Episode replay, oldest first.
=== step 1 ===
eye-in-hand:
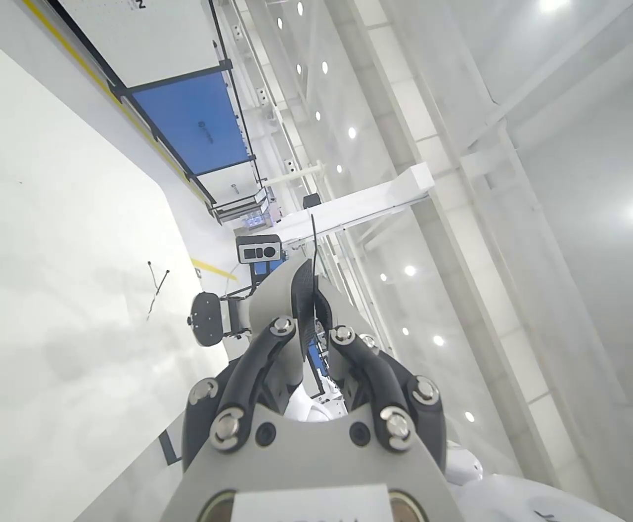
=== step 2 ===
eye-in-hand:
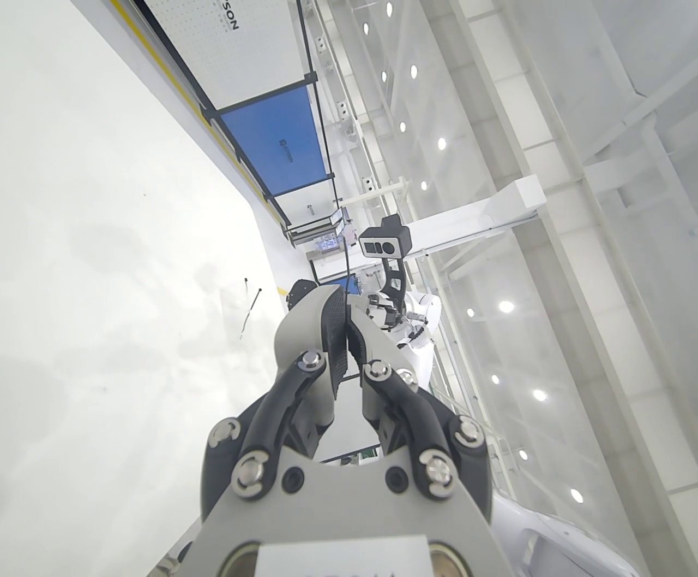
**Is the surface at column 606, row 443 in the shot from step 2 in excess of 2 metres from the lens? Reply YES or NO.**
YES

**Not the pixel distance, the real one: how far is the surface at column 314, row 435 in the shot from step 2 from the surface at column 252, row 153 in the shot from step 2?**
~2.38 metres

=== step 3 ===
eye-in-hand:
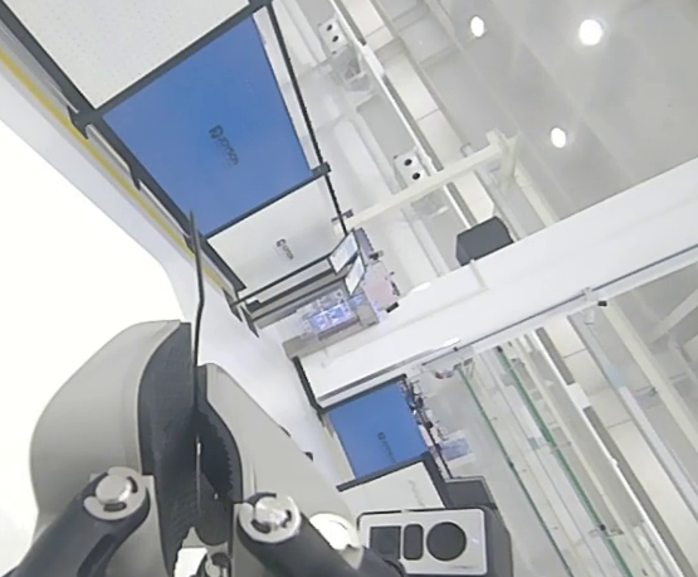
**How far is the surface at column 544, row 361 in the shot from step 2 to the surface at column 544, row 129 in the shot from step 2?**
My estimate is 2.79 metres.

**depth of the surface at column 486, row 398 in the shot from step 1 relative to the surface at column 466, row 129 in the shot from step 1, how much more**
About 0.57 metres.

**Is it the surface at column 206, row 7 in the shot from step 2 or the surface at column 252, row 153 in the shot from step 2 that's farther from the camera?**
The surface at column 252, row 153 in the shot from step 2, it's more distant.

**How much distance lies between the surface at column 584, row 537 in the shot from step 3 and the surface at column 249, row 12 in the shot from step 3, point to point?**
4.62 metres or so.

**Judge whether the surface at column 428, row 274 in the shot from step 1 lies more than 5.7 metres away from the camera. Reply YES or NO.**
NO

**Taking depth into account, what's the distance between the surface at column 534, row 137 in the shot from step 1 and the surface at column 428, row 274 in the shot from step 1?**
They're about 2.05 metres apart.

